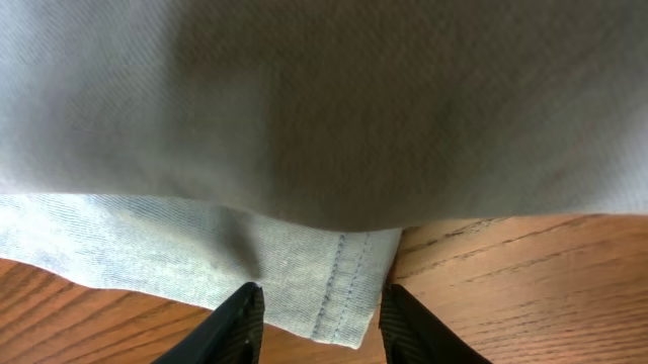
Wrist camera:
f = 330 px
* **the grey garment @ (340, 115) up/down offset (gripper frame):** 55 mm up
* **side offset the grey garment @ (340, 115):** 4 mm to the right
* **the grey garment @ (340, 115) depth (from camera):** 68 mm
